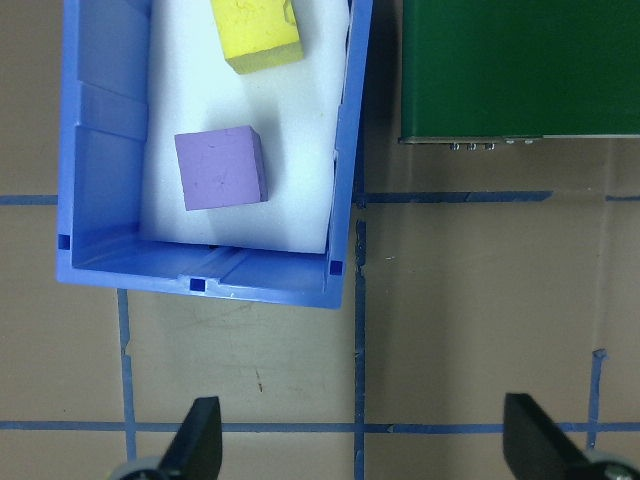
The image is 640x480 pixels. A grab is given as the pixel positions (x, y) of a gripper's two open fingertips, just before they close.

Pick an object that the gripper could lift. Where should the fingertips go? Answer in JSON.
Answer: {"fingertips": [[179, 176], [274, 163]]}

